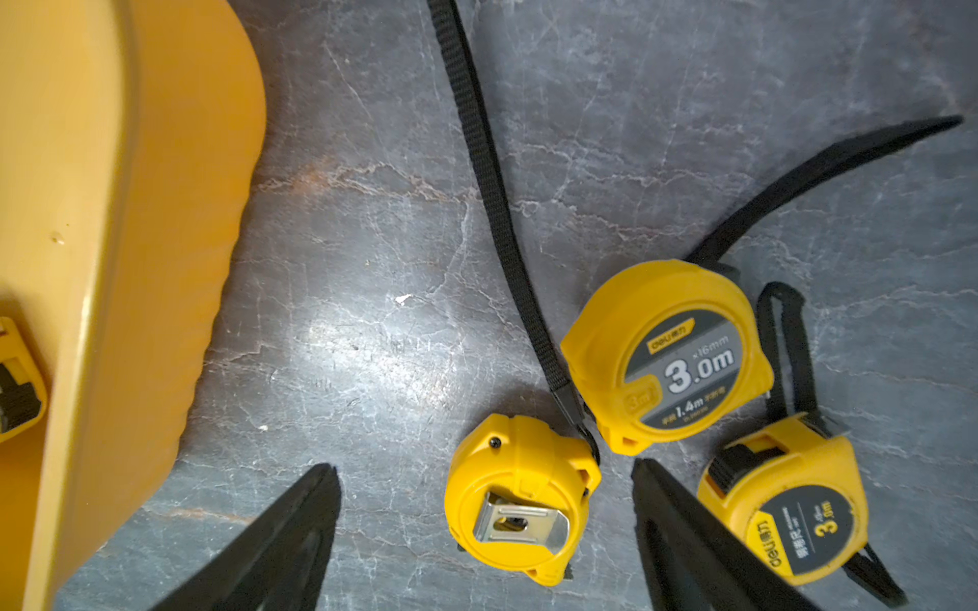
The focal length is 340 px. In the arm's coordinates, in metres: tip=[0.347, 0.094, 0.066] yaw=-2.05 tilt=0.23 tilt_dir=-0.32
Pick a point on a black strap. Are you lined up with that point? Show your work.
Black strap: at (460, 66)
Going straight down, the gripper lands at: (489, 385)
Error right in the image ≈ -0.010 m
Error up in the image ≈ 0.112 m
Image right, in the arm's axes = (cos(yaw), sin(yaw)) = (cos(-2.05), sin(-2.05)) = (-0.461, -0.887)
Image up, in the arm's axes = (-sin(yaw), cos(yaw)) = (0.887, -0.461)
Move = error right · image right + error up · image up = -0.010 · (-0.461, -0.887) + 0.112 · (0.887, -0.461) = (0.104, -0.043) m
New position = tip + move = (0.347, 0.094) + (0.104, -0.043) = (0.451, 0.051) m
Length of the move = √(0.104² + (-0.043)²) = 0.113 m
Lined up (within 0.02 m)? 0.113 ≥ 0.02, so no
